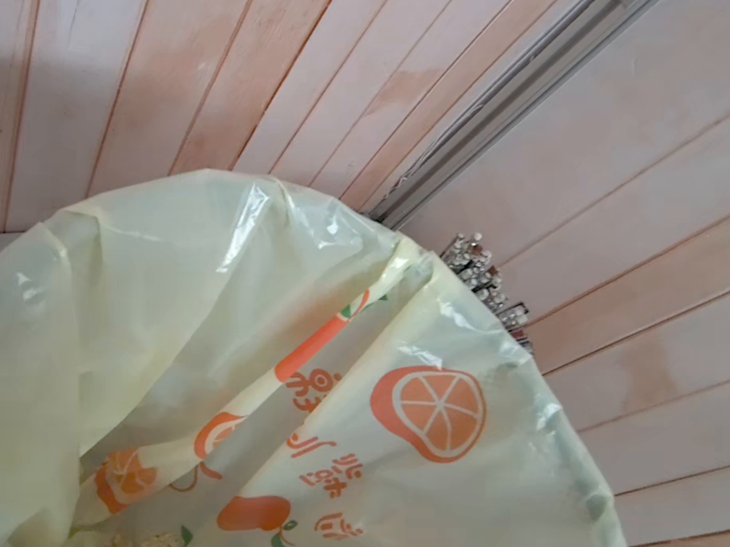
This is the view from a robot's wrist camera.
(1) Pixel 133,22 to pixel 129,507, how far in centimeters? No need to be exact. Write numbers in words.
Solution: Twenty-nine centimetres.
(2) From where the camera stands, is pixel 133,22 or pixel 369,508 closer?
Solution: Pixel 369,508.
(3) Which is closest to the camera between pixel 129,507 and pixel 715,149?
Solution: Pixel 129,507.
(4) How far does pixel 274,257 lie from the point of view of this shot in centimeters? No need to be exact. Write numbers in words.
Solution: Twenty-one centimetres.
